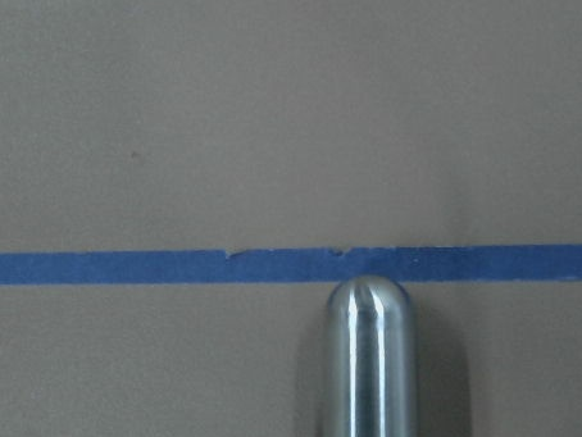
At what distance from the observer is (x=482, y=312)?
15.5cm

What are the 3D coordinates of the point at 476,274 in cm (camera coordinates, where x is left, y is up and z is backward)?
(-4.9, -1.5, -15.6)

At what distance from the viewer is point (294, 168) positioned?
0.171 metres

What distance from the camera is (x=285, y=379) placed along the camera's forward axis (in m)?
0.166

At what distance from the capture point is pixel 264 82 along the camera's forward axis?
176 mm

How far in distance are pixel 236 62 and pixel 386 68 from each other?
0.146 feet

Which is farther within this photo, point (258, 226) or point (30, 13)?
point (30, 13)

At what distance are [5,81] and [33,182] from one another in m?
0.035

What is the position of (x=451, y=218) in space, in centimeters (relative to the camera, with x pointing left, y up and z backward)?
(-4.5, 0.0, -16.3)

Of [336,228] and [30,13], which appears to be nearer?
[336,228]

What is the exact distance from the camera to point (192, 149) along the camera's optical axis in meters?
0.177

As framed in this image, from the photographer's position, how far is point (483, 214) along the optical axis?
0.162 metres

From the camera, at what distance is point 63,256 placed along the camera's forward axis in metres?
0.178

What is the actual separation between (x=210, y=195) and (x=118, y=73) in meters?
0.049

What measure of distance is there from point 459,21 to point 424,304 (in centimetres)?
8.2

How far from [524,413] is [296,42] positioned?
12.1cm

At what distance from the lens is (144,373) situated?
0.560ft

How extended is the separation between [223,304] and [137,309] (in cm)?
2.5

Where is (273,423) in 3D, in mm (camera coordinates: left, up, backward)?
(5, -57, -165)

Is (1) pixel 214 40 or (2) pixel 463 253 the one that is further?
(1) pixel 214 40

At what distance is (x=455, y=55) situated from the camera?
0.551 ft
